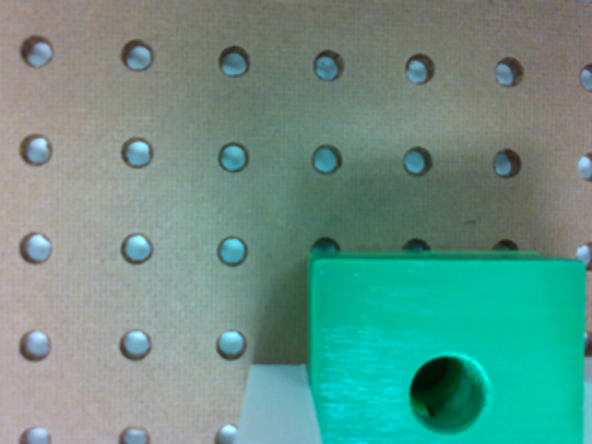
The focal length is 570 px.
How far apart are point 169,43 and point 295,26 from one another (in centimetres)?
3.4

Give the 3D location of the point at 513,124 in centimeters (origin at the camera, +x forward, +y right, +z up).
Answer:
(16.0, 6.0, 2.7)

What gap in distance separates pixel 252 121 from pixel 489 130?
0.216 feet

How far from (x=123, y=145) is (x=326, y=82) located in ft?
0.186

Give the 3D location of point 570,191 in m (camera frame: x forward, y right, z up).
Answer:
(0.162, 0.077, 0.008)

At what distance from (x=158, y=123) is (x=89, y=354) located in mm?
63

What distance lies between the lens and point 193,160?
0.496ft

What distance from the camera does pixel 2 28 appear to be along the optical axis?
14.6 centimetres

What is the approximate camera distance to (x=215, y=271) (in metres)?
0.152

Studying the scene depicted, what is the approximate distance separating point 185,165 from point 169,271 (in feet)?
0.093

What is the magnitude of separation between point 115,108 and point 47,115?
1.7 centimetres

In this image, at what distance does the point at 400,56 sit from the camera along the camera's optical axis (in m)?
0.156

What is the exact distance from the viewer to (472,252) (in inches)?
6.12

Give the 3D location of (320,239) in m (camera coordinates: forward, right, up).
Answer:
(0.155, 0.006, -0.005)

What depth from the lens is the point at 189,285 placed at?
0.152 metres

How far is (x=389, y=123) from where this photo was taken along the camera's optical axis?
156 mm

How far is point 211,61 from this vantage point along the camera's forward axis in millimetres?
151

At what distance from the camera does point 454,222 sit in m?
0.159
